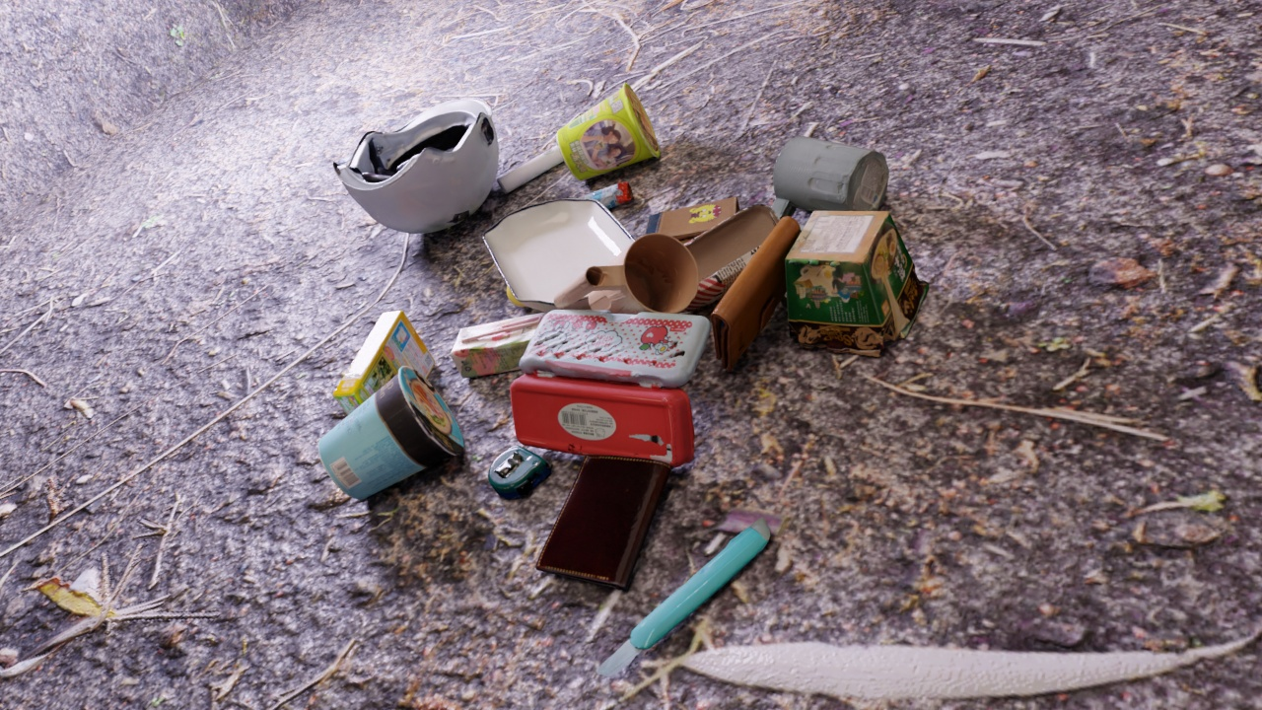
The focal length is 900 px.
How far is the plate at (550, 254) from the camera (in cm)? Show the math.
Edge pixels: (505, 284), (611, 213)
Physical size ≈ 15.4 cm
Apparent size = √((611 − 505)² + (284 − 213)²) = 128 px
Depth = focal length × physical size ÷ apparent size = 900 × 15.4 ÷ 128 = 108.3 cm
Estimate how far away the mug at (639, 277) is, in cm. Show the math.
Edge pixels: (558, 295), (693, 299)
Physical size ≈ 13.9 cm
Apparent size = √((693 − 558)² + (299 − 295)²) = 135 px
Depth = focal length × physical size ÷ apparent size = 900 × 13.9 ÷ 135 = 92.7 cm
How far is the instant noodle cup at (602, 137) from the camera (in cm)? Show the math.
Edge pixels: (563, 159), (648, 117)
Physical size ≈ 13.6 cm
Apparent size = √((648 − 563)² + (159 − 117)²) = 95 px
Depth = focal length × physical size ÷ apparent size = 900 × 13.6 ÷ 95 = 128.8 cm
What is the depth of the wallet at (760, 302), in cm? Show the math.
Edge pixels: (799, 227), (713, 345)
Physical size ≈ 14.4 cm
Apparent size = √((799 − 713)² + (345 − 227)²) = 146 px
Depth = focal length × physical size ÷ apparent size = 900 × 14.4 ÷ 146 = 88.8 cm
